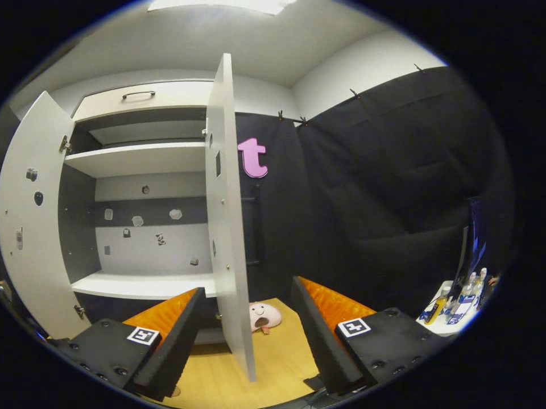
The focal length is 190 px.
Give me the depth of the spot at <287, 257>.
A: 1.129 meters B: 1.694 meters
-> A
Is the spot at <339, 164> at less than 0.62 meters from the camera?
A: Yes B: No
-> B
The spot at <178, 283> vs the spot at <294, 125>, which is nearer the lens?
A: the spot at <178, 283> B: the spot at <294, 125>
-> A
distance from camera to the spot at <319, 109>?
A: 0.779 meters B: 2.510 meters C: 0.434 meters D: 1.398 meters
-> D
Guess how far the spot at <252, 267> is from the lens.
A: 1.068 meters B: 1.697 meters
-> A
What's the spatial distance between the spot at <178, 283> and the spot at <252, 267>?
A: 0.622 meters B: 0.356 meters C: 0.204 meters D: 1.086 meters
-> A
